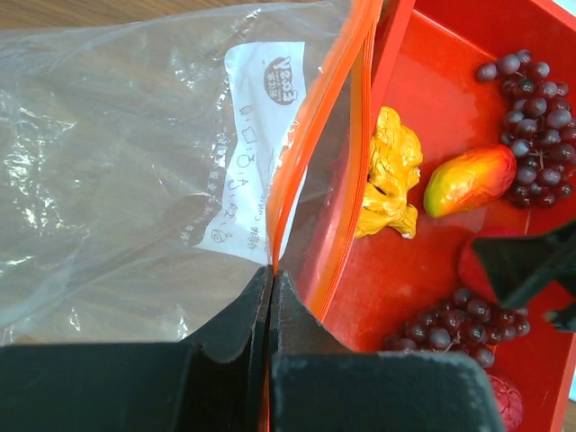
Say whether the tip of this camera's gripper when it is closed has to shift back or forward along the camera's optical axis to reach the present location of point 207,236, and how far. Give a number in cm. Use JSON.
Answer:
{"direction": "forward", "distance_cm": 17.8}

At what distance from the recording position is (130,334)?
1.003ft

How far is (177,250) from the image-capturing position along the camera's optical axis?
0.32 metres

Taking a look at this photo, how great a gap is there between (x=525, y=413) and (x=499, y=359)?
0.06m

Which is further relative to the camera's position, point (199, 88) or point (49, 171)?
point (199, 88)

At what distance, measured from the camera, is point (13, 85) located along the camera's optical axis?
0.28 meters

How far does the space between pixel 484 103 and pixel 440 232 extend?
6.25 inches

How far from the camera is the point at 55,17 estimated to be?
0.917ft

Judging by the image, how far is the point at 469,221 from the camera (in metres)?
0.39

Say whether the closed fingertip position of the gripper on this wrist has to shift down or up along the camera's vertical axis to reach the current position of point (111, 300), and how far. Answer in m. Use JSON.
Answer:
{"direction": "down", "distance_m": 0.046}

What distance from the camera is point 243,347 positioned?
0.07m

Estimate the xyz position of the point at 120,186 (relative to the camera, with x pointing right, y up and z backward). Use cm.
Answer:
(-15.3, 2.8, -30.7)

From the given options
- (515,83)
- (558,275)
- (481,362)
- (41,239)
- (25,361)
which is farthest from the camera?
(515,83)

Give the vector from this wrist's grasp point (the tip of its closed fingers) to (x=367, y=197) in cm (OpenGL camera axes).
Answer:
(7.8, 4.5, -18.6)

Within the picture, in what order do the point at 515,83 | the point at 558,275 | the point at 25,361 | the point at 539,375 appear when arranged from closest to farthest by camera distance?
the point at 25,361
the point at 558,275
the point at 539,375
the point at 515,83

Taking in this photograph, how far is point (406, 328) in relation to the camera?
0.33 metres

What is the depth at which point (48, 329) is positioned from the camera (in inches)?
11.38

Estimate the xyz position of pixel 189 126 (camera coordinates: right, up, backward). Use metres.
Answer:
(-0.097, 0.086, -0.326)

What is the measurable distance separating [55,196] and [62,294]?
0.273ft

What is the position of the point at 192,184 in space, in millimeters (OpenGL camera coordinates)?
(-94, 32, -324)

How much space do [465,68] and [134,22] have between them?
0.34 m

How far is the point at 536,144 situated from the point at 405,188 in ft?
0.52

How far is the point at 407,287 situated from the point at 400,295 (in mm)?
11

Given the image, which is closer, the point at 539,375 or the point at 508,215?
the point at 539,375

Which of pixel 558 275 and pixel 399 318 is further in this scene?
pixel 399 318

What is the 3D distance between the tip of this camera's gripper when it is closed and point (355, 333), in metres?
0.23

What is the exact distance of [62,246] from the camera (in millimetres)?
294
